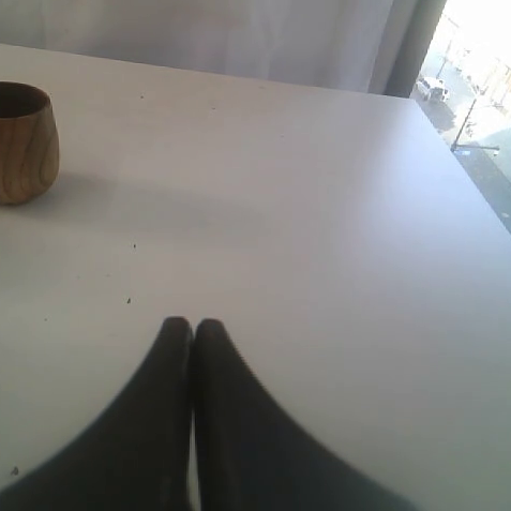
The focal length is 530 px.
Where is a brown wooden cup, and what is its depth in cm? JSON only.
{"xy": [4, 128], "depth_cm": 36.8}
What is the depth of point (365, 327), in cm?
36.4
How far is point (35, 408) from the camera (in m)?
0.283
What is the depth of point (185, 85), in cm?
68.2
